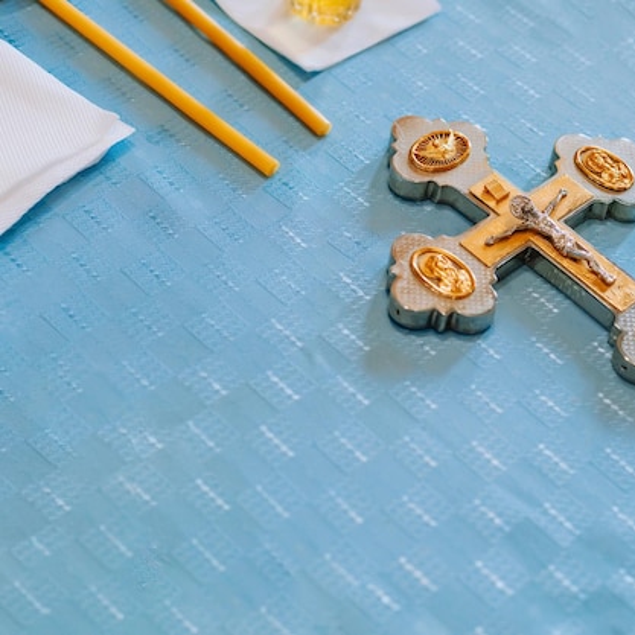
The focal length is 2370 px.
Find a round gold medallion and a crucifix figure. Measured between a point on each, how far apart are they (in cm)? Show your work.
Round gold medallion: at (443, 273), depth ≈ 93.2 cm
Crucifix figure: at (608, 296), depth ≈ 93.8 cm
Difference in the image plane ≈ 6.6 cm
Depth difference = 93.8 - 93.2 = 0.6 cm
Distance = √(difference in the image plane² + depth difference²) = √(6.6² + 0.6²) = 6.6 cm
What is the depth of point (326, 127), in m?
0.997
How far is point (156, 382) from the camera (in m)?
0.908
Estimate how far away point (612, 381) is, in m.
0.930
